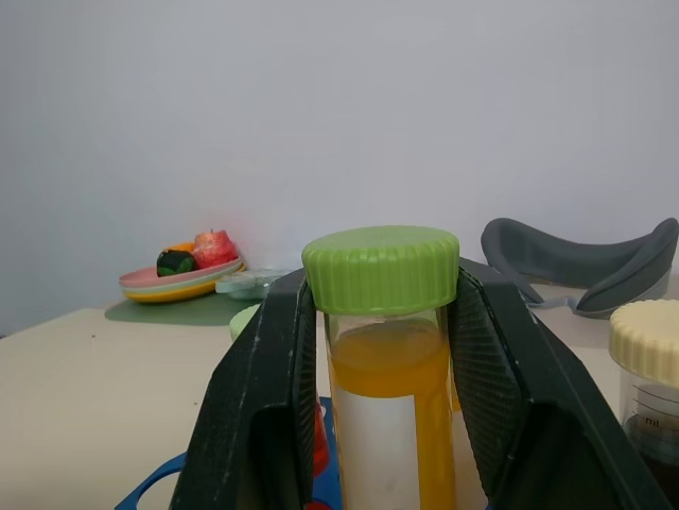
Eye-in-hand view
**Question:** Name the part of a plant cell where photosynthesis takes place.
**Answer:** The chloroplast

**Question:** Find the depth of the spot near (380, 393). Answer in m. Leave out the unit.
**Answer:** 0.084

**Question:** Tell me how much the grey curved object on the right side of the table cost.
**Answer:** I can't tell its price from a photo.

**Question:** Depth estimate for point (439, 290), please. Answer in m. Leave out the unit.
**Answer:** 0.079

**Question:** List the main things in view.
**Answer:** Green-lidded container, black gripper fingers, stacked plates with colourful food-like items, grey curved object, cream-lidded container, blue looped handle, table

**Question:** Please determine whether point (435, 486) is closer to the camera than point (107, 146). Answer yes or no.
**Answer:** yes

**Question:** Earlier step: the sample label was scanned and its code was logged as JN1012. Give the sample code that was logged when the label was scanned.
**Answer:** JN1012

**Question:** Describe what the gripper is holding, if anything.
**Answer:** It is holding a clear container of orange liquid with a green lid.

